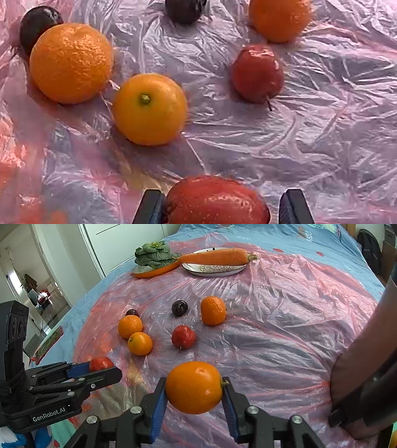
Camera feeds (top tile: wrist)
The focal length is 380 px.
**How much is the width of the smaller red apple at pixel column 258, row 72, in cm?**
3.2 centimetres

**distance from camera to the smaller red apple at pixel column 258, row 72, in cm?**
21.3 centimetres

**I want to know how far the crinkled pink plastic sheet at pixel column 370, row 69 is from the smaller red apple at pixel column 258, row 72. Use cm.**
10.4 centimetres

